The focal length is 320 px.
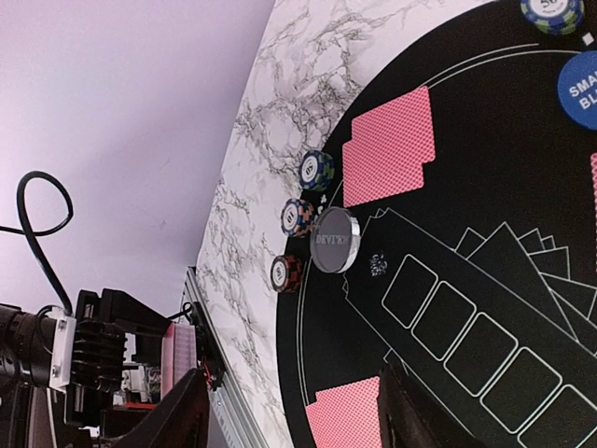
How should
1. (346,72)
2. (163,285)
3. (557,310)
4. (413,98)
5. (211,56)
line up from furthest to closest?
(163,285)
(211,56)
(346,72)
(413,98)
(557,310)

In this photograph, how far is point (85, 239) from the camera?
60.9cm

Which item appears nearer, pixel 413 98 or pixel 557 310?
pixel 557 310

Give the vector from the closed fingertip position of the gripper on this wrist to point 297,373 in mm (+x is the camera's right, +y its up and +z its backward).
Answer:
(5, -110, -222)

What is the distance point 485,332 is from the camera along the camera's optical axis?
16.0 centimetres

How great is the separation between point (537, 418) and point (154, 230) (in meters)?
0.716

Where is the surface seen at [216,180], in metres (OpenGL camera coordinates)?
(-0.161, 0.088, -0.684)

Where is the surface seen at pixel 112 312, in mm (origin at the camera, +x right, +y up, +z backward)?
(-131, -66, -204)

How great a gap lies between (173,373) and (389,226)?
19.8 centimetres

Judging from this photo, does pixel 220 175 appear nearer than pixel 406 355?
No

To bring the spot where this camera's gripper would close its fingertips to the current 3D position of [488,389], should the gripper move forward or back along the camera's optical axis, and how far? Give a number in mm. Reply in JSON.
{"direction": "forward", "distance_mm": 55}

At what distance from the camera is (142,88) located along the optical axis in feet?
1.748

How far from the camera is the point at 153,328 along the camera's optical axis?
0.222 m

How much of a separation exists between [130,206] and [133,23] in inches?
14.73

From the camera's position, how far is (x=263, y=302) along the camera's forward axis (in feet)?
1.319

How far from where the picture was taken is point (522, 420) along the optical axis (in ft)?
0.408

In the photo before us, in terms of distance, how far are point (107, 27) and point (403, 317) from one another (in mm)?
649

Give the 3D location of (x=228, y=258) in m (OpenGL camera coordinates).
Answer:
(-0.104, -0.061, -0.525)

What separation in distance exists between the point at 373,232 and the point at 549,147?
151 millimetres

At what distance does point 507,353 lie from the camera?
0.475ft

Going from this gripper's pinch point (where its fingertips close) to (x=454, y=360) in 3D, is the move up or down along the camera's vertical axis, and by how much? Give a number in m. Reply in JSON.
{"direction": "down", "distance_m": 0.037}

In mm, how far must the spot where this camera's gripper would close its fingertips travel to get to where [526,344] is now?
138

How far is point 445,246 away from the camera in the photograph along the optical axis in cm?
19.6

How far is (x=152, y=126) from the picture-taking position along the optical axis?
575mm

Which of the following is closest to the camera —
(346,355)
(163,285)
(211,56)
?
(346,355)

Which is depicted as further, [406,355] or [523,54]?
[406,355]

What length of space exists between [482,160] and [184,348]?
251mm
